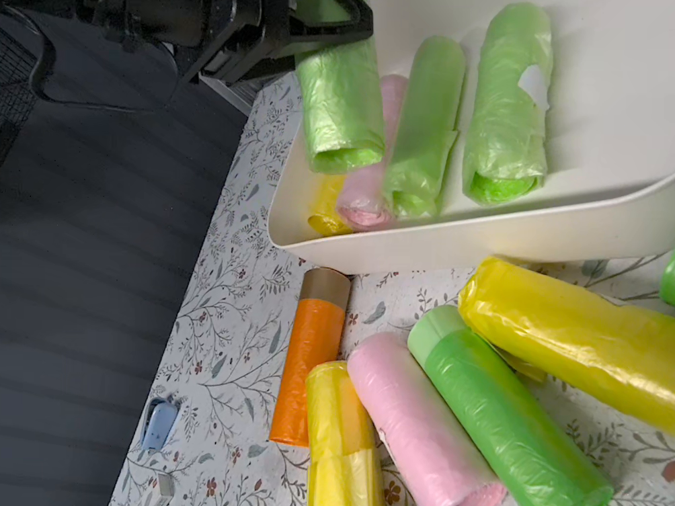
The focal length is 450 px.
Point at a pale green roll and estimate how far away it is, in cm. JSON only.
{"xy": [425, 129], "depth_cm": 37.6}
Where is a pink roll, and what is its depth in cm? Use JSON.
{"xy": [457, 490], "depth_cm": 24.5}
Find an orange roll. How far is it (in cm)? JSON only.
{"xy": [323, 300], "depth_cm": 40.4}
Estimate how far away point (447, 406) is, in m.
0.287
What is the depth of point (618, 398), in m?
0.218
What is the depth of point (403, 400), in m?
0.291
